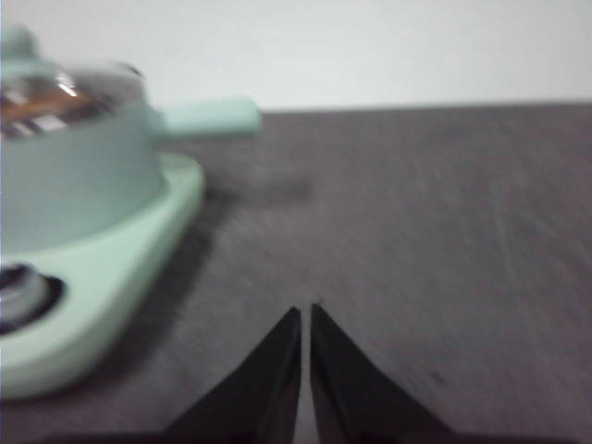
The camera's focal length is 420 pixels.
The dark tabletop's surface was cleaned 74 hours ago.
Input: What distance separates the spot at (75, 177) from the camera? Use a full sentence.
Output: The depth of the spot at (75, 177) is 10.5 inches.
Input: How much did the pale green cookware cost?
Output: Can't tell from the photo.
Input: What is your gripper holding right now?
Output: Nothing.
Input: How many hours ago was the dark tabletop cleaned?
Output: The dark tabletop was cleaned 74 hours ago.
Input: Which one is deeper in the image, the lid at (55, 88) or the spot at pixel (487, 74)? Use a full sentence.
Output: Between the lid at (55, 88) and the spot at pixel (487, 74), the one that lies farther from the camera is the spot at pixel (487, 74).
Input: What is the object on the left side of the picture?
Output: A pale green pot on a base.
